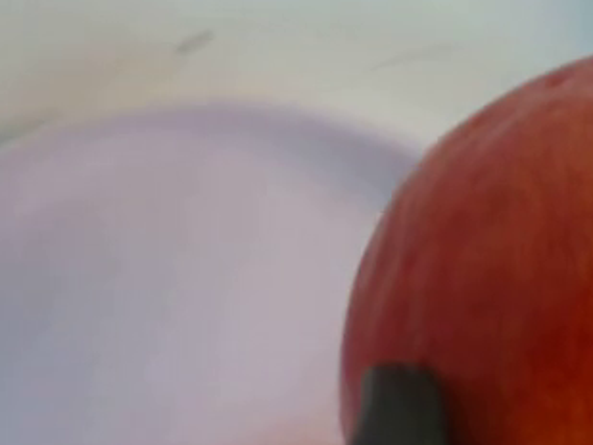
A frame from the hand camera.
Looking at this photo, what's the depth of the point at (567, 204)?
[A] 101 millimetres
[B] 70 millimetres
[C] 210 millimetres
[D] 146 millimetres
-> A
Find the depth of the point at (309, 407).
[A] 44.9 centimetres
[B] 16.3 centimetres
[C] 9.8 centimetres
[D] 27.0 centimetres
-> D
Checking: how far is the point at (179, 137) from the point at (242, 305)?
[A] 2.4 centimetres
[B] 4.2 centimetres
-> B
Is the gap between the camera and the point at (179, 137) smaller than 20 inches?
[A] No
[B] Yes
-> B
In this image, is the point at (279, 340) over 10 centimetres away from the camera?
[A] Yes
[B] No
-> A
